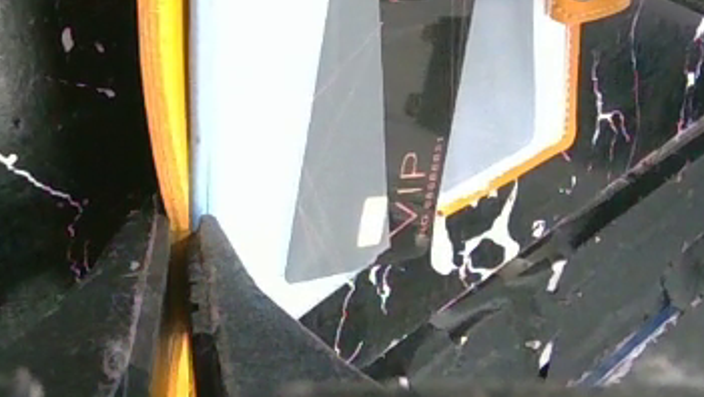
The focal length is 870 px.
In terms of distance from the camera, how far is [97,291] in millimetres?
101

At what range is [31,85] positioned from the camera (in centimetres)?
13.8

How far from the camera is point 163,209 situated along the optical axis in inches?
5.41

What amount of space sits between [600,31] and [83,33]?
17.4 centimetres

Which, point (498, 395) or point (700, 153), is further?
point (700, 153)

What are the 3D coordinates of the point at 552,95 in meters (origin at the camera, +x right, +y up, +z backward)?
(0.051, 0.028, -0.240)

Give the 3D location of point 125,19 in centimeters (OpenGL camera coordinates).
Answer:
(-4.0, 3.2, -14.7)

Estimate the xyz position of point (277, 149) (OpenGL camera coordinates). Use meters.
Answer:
(-0.015, 0.010, -0.167)

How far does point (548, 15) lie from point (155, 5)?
0.14 metres

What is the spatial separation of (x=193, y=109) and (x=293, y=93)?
0.123ft

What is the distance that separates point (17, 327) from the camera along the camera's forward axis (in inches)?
5.99

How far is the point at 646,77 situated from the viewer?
0.30m

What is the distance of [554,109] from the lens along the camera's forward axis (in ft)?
0.80

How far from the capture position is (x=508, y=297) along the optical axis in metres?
0.29

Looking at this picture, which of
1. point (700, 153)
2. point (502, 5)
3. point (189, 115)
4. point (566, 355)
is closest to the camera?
point (189, 115)

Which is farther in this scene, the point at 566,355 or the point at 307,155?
the point at 566,355

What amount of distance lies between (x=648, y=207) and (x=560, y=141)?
9.9 cm

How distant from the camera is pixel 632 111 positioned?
300 millimetres

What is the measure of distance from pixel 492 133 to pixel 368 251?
4.9 centimetres

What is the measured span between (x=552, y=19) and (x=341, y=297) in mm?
88

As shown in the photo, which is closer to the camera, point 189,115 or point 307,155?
point 189,115

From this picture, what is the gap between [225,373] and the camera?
8.0 centimetres

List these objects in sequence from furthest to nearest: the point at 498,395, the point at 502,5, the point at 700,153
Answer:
the point at 700,153, the point at 502,5, the point at 498,395
